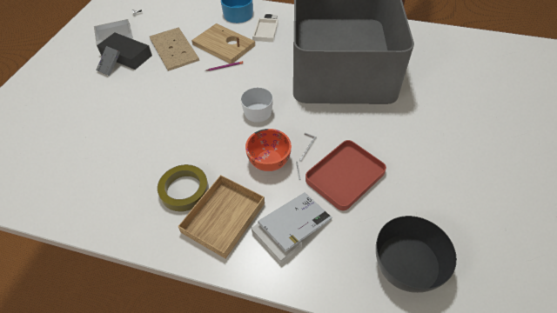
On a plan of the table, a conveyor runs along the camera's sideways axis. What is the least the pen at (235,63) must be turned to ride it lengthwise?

18°

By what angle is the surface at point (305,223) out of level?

12°

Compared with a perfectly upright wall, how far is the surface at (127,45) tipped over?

90°

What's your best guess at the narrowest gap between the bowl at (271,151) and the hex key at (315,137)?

30 millimetres

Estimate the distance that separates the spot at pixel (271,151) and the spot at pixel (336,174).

164 millimetres

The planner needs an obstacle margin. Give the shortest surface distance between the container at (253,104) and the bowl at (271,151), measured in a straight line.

69 millimetres

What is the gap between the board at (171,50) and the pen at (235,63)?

54 millimetres

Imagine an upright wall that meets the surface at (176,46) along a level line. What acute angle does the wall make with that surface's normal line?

1°

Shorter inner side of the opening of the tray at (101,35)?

75 millimetres

